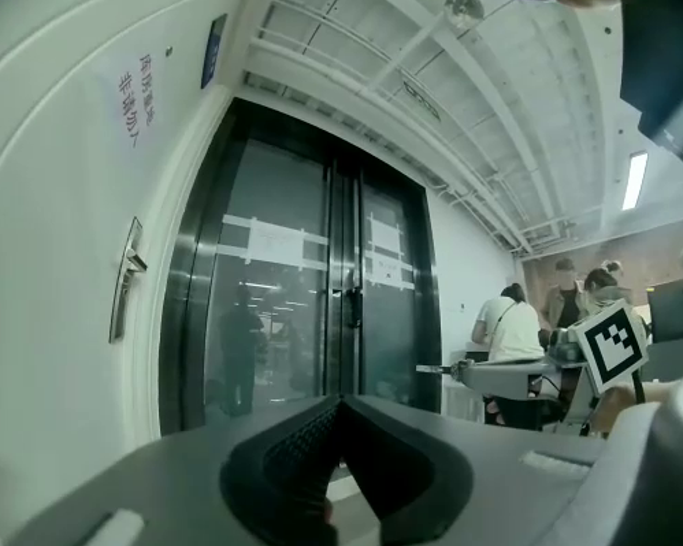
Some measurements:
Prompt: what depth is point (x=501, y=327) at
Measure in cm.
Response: 105.4 cm.

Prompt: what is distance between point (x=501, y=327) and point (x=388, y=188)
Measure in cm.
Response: 145.6 cm.

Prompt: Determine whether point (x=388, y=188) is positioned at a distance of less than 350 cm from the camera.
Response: Yes.

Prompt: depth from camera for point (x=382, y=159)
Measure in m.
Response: 1.728 m.

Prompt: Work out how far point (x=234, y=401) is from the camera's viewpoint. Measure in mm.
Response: 820 mm.

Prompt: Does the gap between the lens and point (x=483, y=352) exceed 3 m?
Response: No.

